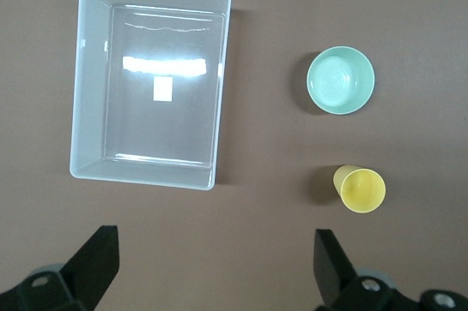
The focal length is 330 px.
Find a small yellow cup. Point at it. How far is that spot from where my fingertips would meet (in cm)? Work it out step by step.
Where the fingertips would meet: at (217, 247), depth ≈ 16.4 cm
Small yellow cup: at (360, 187), depth ≈ 60.1 cm
Forward = object depth - fingertip depth = 60.1 - 16.4 = 43.7 cm
Right of the fingertips ≈ 23.2 cm
Down from the fingertips ≈ 5.6 cm
Total distance = √(forward² + right² + down²) = √(43.7² + 23.2² + 5.6²) = 49.8 cm
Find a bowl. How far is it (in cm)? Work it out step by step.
Location: (341, 73)
Edges: (340, 46), (340, 114)
Size in pixels = 114 - 46 = 68 px
Actual size ≈ 12.3 cm
Distance from the camera = focal length × actual size / size in pixels = 330 × 12.3 / 68 = 59.7 cm
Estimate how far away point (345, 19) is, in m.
0.620
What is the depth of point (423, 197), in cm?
64.1
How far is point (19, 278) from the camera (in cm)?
65.7
